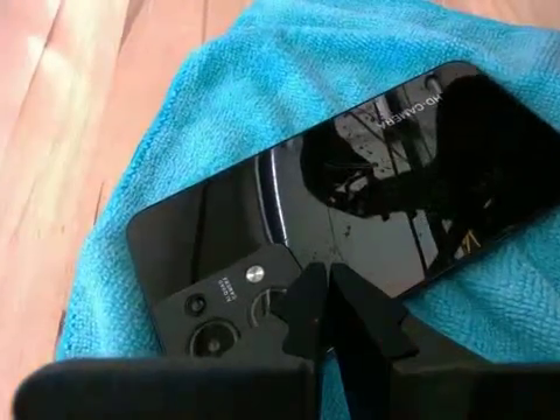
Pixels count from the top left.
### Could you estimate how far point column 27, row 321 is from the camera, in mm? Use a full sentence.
Seen from the camera, point column 27, row 321 lies at a depth of 138 mm.

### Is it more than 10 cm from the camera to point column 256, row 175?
Yep.

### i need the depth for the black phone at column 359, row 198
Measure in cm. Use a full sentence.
In this image, the depth of the black phone at column 359, row 198 is roughly 13.1 cm.

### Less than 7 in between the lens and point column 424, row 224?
Yep.

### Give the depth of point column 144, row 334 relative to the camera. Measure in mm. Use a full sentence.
The distance from the camera to point column 144, row 334 is 120 mm.

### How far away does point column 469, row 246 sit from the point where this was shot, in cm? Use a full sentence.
Point column 469, row 246 has a depth from the camera of 11.8 cm.

